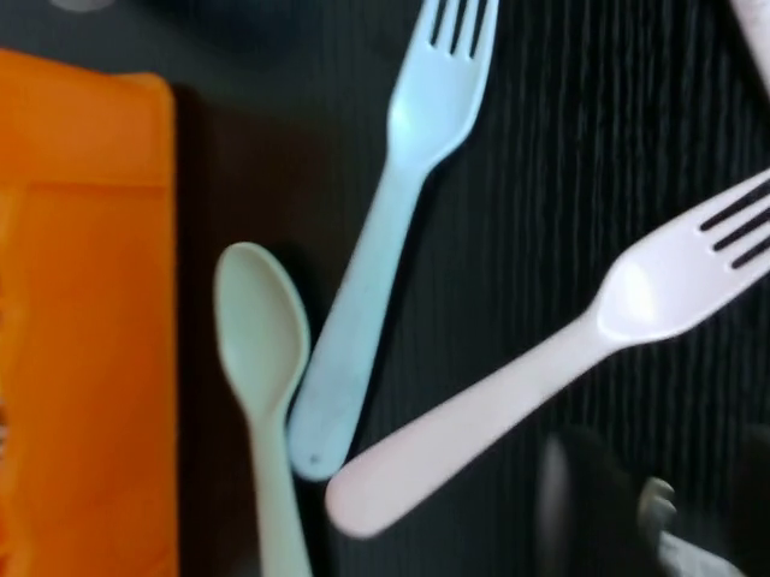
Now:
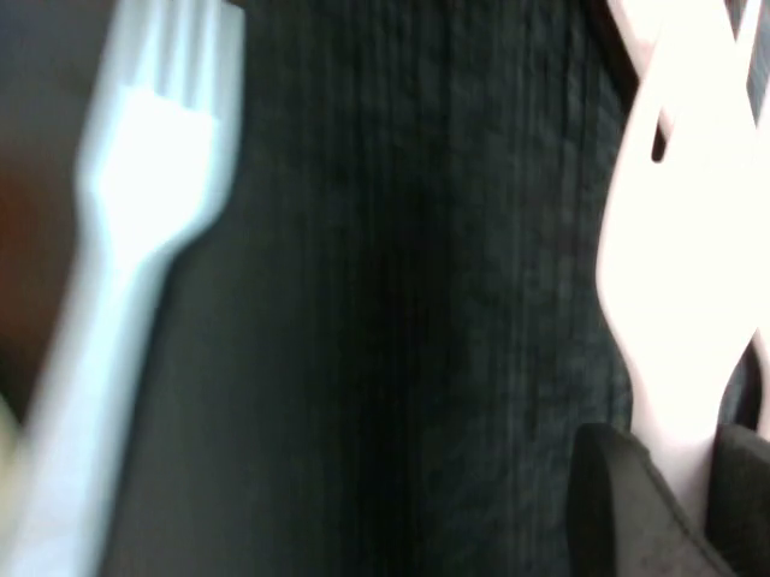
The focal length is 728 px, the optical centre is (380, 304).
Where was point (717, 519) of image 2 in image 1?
on the gripper
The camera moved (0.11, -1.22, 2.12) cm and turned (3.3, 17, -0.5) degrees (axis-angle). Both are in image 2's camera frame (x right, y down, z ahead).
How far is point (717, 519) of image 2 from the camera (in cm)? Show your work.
Same point in image 1: it moves with the camera, so can't triangulate
Estimated depth: about 10.6 cm
